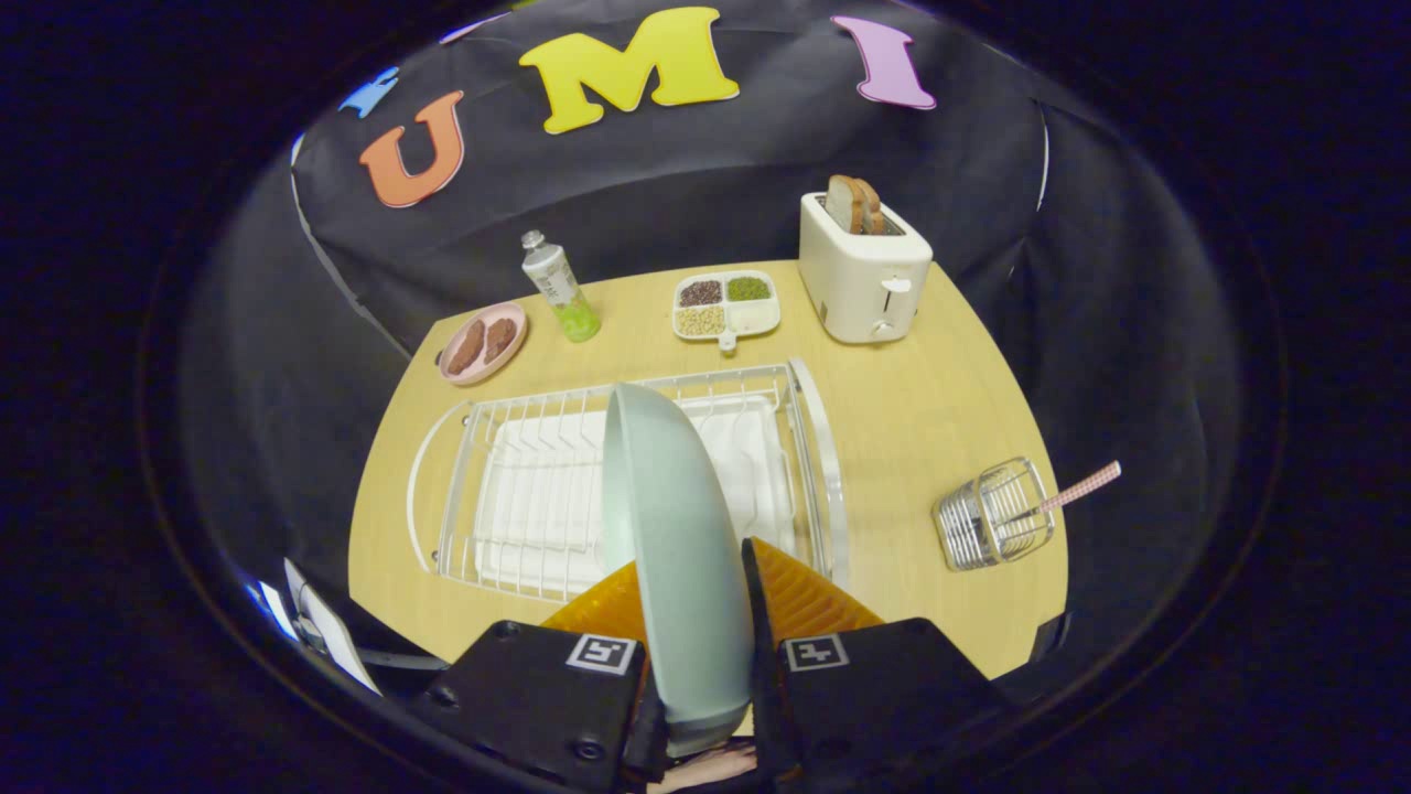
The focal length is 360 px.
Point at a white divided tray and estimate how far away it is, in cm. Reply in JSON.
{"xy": [726, 304], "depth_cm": 55.6}
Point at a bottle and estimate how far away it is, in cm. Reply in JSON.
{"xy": [559, 288], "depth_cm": 44.2}
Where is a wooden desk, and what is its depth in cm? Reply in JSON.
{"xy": [905, 419], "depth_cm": 39.9}
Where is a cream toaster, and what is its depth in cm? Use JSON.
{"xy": [862, 275], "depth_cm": 36.5}
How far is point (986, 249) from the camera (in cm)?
62.3
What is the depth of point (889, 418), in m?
0.405
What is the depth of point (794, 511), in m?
0.340
